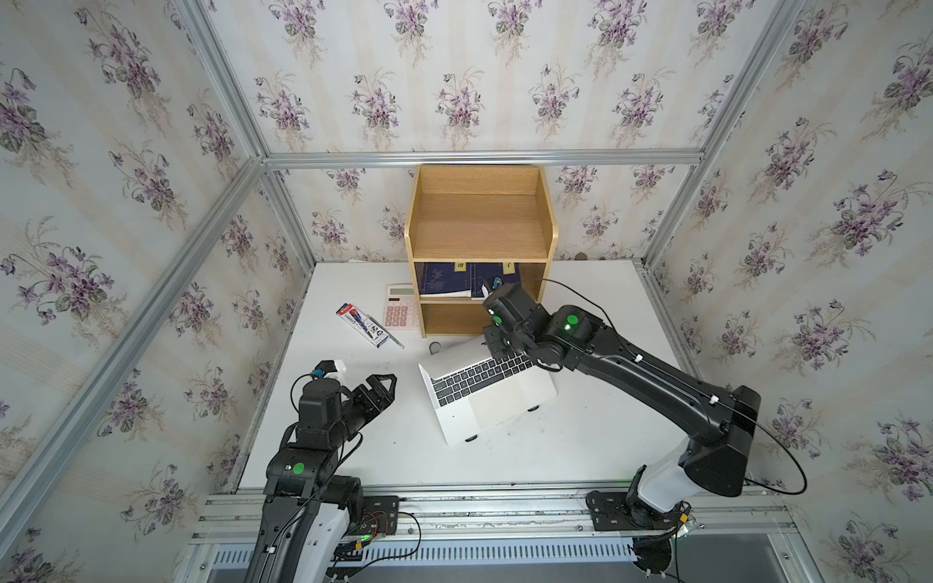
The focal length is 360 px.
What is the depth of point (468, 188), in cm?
93.4
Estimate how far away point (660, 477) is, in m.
0.57
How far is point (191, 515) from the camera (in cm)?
72.7
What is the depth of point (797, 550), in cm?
71.9
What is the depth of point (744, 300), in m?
0.89
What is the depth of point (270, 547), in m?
0.45
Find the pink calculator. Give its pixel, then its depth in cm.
(401, 312), 106.7 cm
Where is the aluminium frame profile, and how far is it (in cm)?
(263, 162), 94.1 cm
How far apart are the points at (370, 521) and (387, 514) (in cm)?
3.6
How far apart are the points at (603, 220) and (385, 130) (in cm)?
72.9
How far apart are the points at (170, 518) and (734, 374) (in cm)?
129.5
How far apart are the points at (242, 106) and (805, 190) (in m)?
1.26
